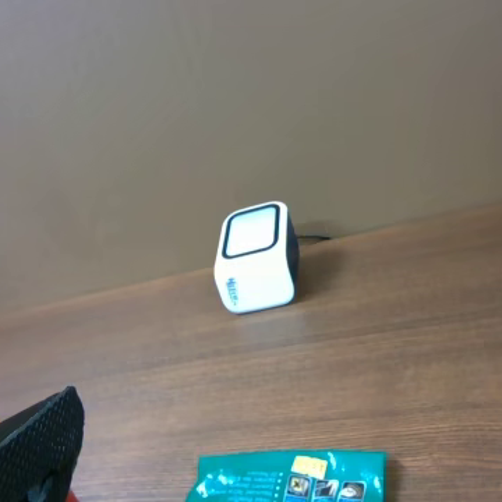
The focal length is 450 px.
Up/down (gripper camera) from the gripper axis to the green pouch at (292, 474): Down.
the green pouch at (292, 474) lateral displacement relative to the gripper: Left 0.6 cm.
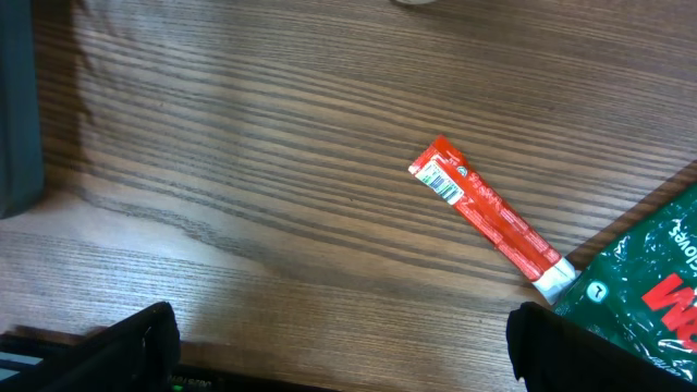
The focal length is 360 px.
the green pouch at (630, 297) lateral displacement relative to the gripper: Right 20.0 cm.
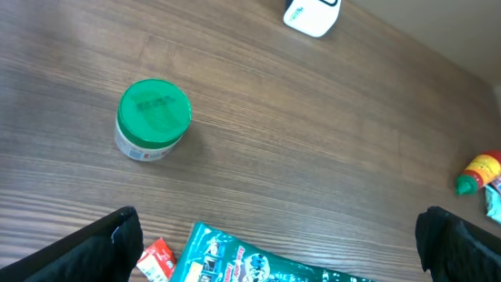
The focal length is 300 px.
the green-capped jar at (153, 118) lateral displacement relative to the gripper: Left 12.3 cm.
